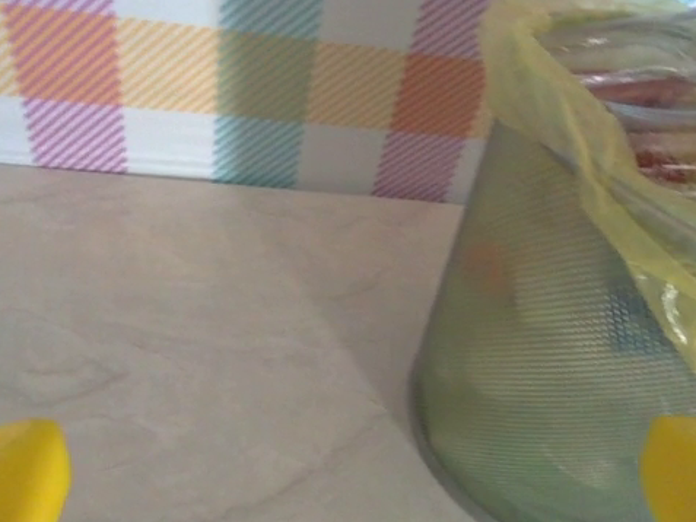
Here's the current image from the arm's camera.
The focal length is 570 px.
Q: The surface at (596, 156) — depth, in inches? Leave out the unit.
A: 8.4
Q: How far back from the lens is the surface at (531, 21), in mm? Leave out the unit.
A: 309
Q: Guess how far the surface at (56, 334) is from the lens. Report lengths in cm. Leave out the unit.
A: 43.9
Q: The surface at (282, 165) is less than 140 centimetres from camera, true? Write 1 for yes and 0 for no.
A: 1
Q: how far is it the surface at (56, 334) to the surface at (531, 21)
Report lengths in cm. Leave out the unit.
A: 39.8
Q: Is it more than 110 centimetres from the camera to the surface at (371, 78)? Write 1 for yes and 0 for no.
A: 0
